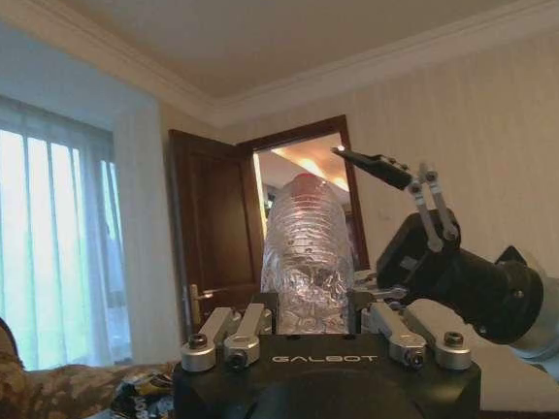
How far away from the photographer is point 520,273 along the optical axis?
0.942ft

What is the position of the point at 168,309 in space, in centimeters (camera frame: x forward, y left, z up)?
(228.3, 66.1, -59.7)

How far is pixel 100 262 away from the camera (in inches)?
102.95

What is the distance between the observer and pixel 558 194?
2.12 metres

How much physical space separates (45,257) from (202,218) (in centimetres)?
93.0

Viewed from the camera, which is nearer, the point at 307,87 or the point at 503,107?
the point at 503,107

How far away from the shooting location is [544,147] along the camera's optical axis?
7.070 feet

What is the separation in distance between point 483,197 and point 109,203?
2.49 meters

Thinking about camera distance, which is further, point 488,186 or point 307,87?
point 307,87

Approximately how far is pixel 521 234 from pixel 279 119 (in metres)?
1.80

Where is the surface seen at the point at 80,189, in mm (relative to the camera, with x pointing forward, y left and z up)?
(2603, 1342, 134)

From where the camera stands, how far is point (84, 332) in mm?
2418

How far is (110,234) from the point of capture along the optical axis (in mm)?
2713

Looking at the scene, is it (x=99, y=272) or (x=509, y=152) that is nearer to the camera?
(x=509, y=152)

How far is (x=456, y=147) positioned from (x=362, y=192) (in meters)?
0.65

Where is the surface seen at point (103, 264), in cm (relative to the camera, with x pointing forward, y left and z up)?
(263.4, 120.2, -37.4)

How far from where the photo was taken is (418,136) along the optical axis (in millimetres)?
2438

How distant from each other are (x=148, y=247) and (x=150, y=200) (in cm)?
29.5

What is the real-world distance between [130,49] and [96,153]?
2.934 ft

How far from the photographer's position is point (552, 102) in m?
2.16

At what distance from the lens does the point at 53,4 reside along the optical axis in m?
1.83
